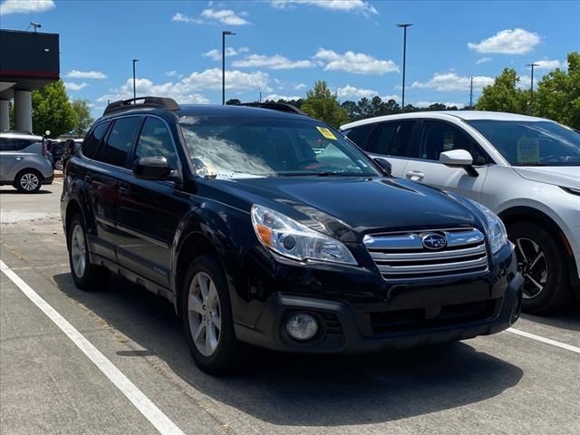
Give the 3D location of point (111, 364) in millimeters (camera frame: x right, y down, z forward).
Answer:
(-1185, 980, 4422)

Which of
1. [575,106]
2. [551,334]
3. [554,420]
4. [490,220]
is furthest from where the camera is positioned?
[575,106]

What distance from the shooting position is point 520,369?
4305 mm

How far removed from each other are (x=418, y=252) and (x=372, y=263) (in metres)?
0.28

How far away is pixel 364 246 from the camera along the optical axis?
3.59 meters

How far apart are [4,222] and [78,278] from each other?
6.45 meters

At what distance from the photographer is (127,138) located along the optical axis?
19.2 feet

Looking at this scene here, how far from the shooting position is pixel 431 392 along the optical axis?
387cm

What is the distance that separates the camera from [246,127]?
5117mm

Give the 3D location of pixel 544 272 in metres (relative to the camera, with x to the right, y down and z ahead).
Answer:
(2.11, 0.45, 5.52)

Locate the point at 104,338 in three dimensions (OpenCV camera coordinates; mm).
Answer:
(-1403, 916, 5031)

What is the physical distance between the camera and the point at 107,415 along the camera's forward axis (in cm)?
361

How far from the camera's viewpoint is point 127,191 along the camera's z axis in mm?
5367

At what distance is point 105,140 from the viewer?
6.40 m

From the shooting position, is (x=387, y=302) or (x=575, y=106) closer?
(x=387, y=302)

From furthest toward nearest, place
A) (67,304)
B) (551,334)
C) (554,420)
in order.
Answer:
(67,304) > (551,334) > (554,420)

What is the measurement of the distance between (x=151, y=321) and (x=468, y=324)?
9.10ft

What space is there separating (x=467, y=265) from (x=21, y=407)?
2660 millimetres

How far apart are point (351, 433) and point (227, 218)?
1405 millimetres

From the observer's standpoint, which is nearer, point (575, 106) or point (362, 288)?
point (362, 288)

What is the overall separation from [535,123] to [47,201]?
525 inches

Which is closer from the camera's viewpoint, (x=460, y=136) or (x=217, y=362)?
(x=217, y=362)

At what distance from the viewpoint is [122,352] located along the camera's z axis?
4.68 meters
